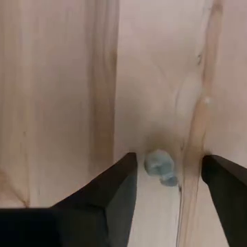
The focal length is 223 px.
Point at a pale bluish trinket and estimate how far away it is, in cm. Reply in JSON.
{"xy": [160, 167], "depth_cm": 9.9}
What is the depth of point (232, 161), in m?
0.10
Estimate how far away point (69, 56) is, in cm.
9.1
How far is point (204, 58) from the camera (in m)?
0.09
